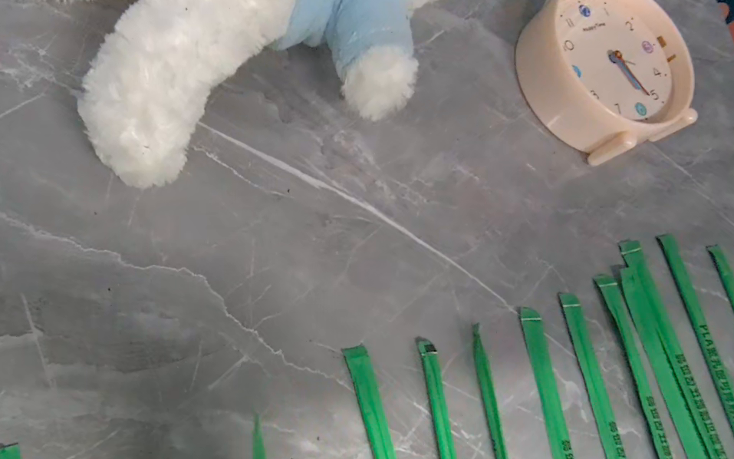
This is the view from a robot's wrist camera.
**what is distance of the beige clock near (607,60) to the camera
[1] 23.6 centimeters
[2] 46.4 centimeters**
2

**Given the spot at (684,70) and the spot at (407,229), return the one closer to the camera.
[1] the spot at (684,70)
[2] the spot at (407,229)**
2

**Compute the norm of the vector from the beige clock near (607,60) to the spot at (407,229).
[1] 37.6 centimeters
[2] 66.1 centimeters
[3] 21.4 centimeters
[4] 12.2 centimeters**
3

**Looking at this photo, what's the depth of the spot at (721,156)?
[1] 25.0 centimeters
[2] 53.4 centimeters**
2

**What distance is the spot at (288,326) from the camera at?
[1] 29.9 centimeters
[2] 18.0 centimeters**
1

